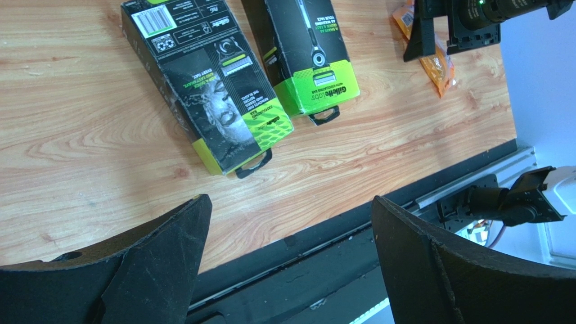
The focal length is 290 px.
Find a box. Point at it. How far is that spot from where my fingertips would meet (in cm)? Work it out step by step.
Where the fingertips would meet: at (290, 202), depth ≈ 14.9 cm
Box: at (182, 33), depth ≈ 28.1 cm
Forward = object depth − fingertip depth = 28.1 − 14.9 = 13.2 cm
Right of the fingertips ≈ -10.5 cm
Down from the fingertips ≈ -14.7 cm
Straight-line distance = √(forward² + right² + down²) = √(13.2² + (-10.5)² + (-14.7)²) = 22.4 cm
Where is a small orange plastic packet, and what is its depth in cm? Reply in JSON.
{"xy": [437, 63], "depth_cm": 52.8}
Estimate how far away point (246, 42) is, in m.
0.313
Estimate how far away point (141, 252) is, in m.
0.081
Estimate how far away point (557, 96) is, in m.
0.656
